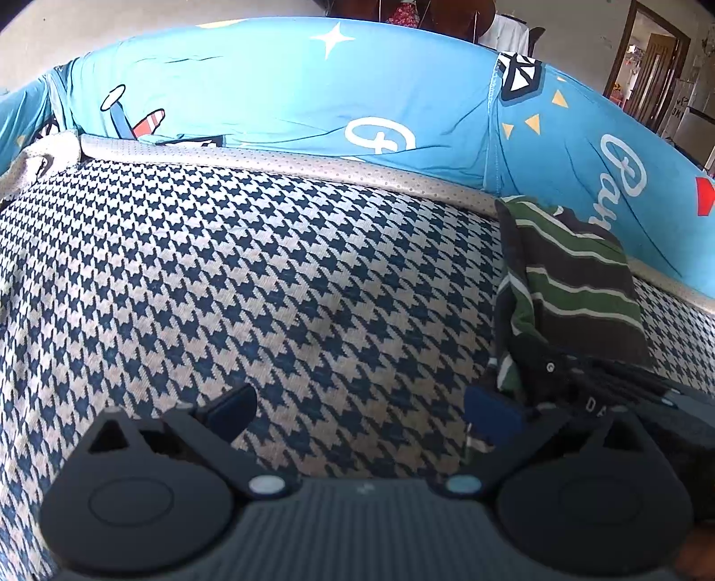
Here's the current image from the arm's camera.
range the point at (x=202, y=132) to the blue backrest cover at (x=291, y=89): 5.4 inches
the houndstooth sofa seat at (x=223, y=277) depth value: 9.6 inches
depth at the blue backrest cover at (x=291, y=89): 12.6 inches
